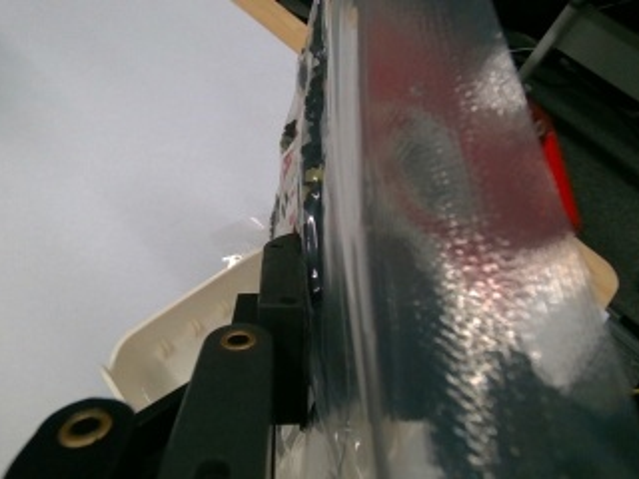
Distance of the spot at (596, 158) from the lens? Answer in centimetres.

164.8 cm.

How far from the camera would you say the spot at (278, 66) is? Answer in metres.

0.492 m.

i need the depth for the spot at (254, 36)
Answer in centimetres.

51.1 cm.

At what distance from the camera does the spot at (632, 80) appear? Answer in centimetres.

142.8 cm.

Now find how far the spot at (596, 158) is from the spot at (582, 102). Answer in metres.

0.315 m.

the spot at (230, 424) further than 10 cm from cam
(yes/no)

No.

